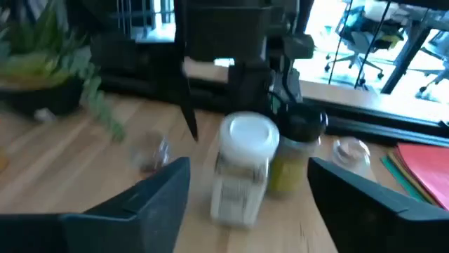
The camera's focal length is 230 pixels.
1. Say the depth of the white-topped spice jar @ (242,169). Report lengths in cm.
I'd estimate 17.2cm.
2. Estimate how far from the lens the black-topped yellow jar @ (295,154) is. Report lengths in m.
It's 0.209m away.
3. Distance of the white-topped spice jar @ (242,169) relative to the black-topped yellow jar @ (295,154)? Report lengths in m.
I get 0.063m.
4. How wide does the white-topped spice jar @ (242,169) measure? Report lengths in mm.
Probably around 41mm.
